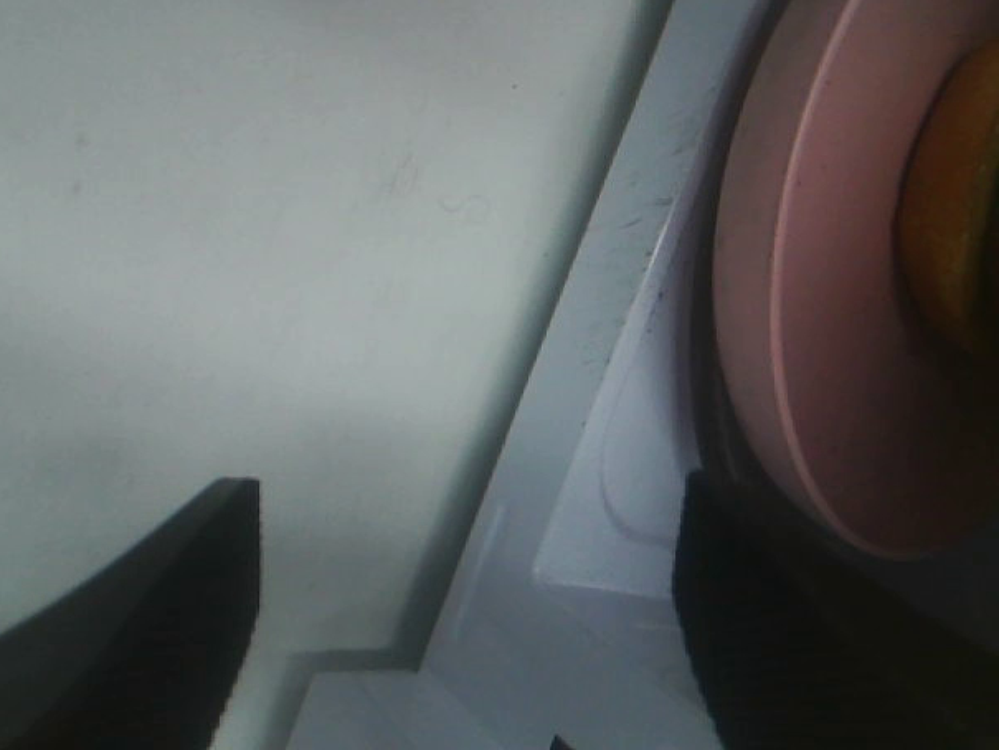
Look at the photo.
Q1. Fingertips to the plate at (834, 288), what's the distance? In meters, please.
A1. 0.191m

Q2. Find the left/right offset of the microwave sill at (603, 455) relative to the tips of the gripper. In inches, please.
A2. Right by 1.5in

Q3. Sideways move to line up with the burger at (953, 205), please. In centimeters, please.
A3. Right by 15.4cm

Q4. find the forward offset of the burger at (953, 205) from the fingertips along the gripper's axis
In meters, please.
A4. 0.153m

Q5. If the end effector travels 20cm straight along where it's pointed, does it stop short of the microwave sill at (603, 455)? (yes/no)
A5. No

